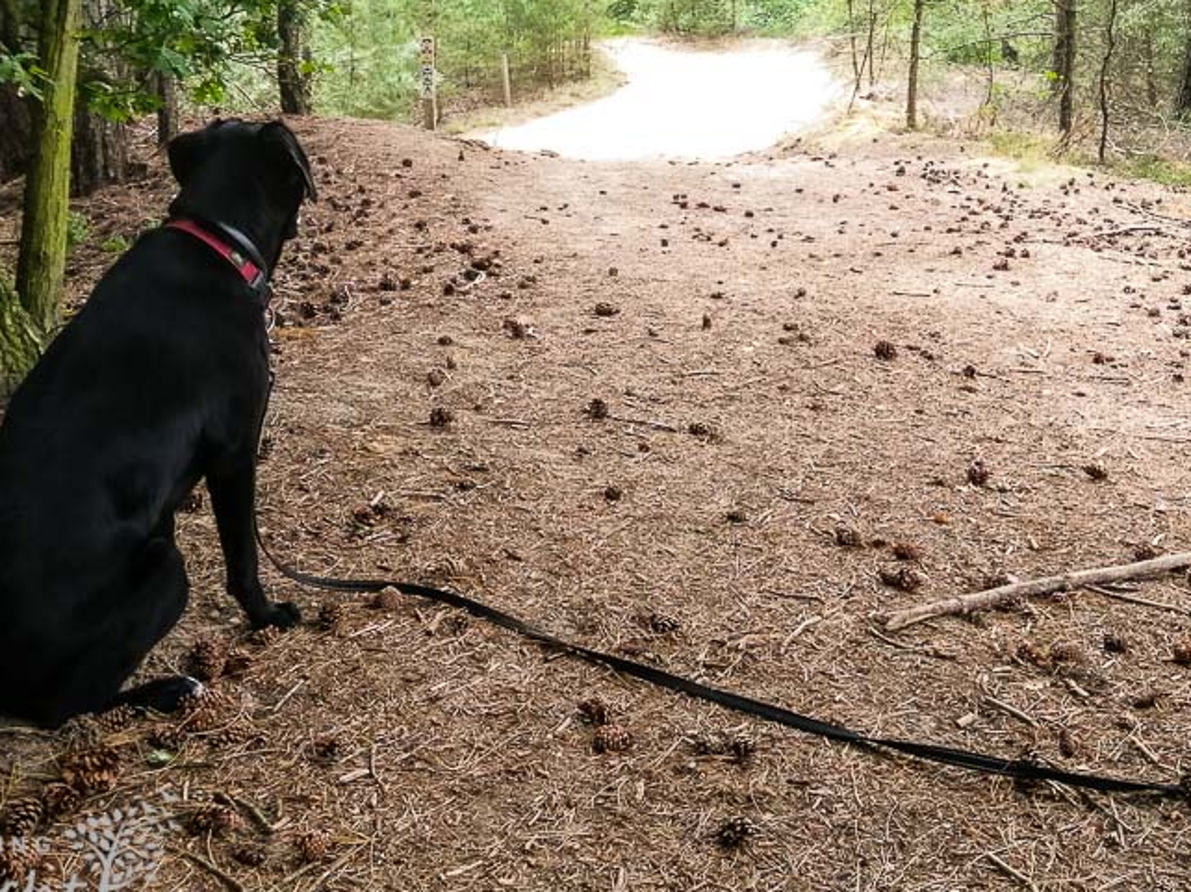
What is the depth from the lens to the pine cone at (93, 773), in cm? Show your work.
Opposite edges: (59, 774), (118, 774)
True size across the line of sight ~ 15.4 cm
Apparent size = 118 - 59 = 59 px
Focal length ~ 980 px
Depth = focal length * true size / apparent size = 980 * 15.4 / 59 = 255.8 cm
